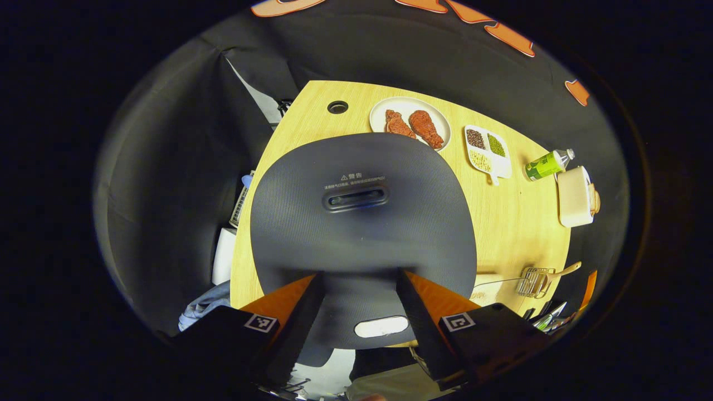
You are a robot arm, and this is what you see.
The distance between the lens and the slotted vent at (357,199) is 149 mm.
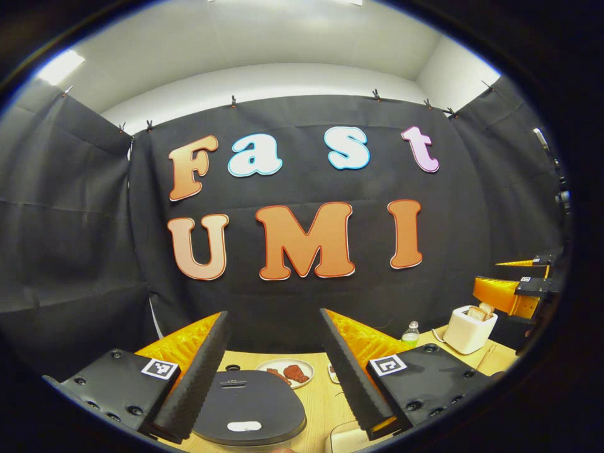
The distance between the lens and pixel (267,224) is 726 mm.
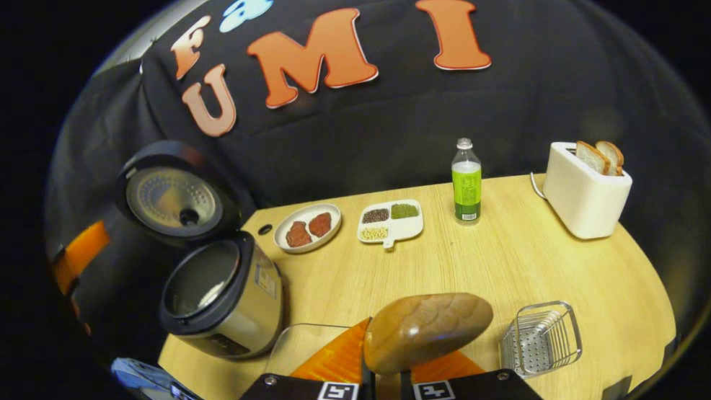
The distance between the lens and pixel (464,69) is 486 mm.
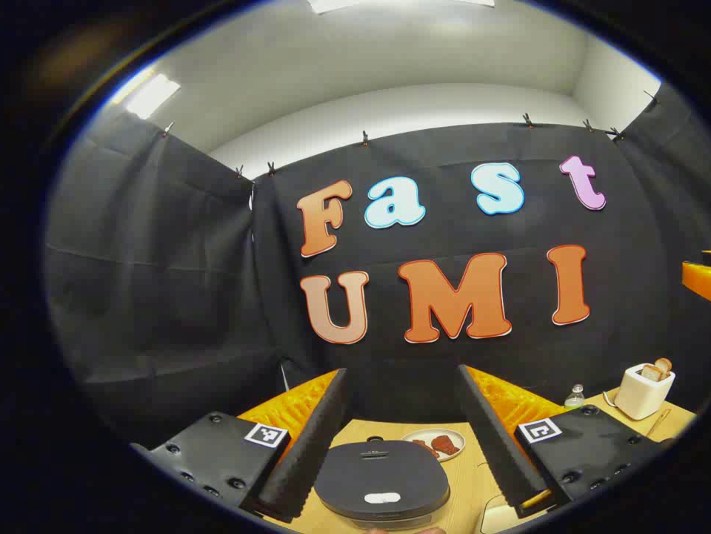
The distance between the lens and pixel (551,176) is 583 mm.
